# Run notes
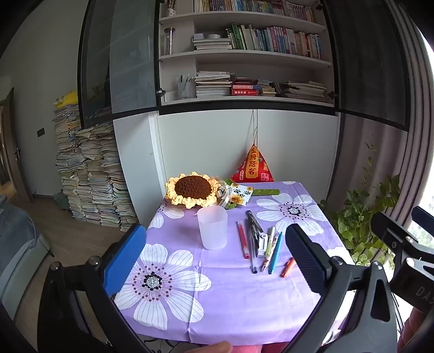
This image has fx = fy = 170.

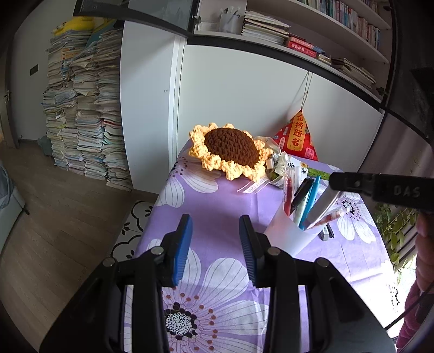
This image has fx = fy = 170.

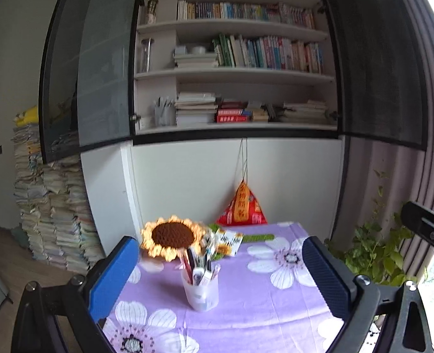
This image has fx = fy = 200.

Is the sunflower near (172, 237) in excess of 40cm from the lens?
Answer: Yes.
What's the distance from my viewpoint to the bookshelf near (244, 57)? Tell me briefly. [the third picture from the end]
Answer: The depth is 76.3cm.
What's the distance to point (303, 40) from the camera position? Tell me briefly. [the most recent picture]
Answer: Depth: 86.6cm.
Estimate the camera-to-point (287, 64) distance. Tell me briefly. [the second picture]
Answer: Close to 50.0cm.
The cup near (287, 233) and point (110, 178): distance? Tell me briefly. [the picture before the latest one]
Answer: About 109.8cm.
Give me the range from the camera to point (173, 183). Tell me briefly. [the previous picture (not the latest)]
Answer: Maybe 33.5cm.
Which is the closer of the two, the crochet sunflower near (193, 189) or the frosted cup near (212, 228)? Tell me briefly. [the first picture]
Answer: That's the frosted cup.
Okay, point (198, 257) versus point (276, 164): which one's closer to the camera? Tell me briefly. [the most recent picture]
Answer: That's point (198, 257).
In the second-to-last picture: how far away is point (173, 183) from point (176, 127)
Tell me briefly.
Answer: It's about 44.6cm.
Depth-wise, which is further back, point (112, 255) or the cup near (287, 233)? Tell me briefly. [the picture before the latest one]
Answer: Point (112, 255) is further away.
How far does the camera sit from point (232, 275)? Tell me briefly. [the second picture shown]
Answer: 20.6cm or so.
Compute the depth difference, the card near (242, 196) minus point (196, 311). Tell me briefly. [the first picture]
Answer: The card near (242, 196) sits 34.0cm further back.
